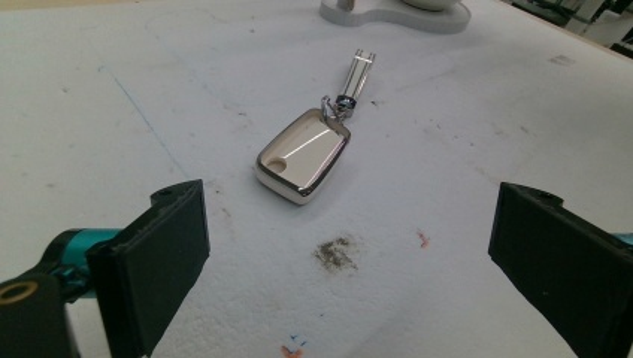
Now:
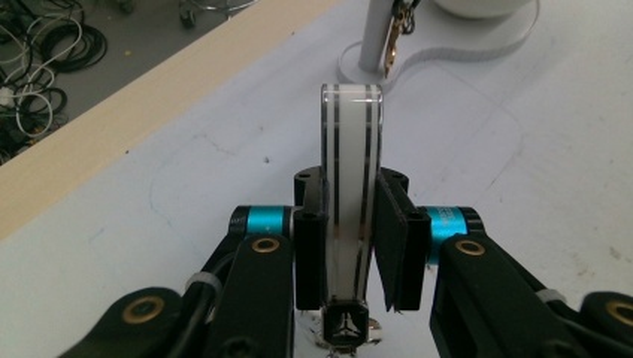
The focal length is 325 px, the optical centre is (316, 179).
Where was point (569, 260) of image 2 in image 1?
[488, 125]
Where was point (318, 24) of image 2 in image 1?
out of view
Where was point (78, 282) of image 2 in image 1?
[56, 45]
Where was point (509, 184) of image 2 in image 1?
[444, 82]
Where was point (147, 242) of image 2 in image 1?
[132, 41]
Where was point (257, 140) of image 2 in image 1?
[248, 21]
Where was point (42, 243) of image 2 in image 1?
[34, 21]
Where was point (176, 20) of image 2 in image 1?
hidden
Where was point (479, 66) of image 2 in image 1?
[427, 33]
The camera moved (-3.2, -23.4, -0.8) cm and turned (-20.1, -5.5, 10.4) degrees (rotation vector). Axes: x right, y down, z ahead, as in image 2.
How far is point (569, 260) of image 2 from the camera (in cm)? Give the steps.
In image 1: (488, 125)
Lens distortion: small
Without the rotation = (488, 125) rotated by (20.1, 5.5, -10.4) degrees = (535, -56)
Parallax in y = -56 - 260 = -316 px
Pixels from centre = -56 - 179 = -235 px
Depth = (focal length · move down - pixels from centre · move ahead) / parallax = (325 · (-23.4) - (-235) · (-0.8)) / (-316) = (-7605 - 188) / (-316) = -7793 / (-316) = 24.7 cm
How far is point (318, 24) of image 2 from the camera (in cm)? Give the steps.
In image 1: out of view, so can't triangulate
Estimated depth ≈ 34.3 cm
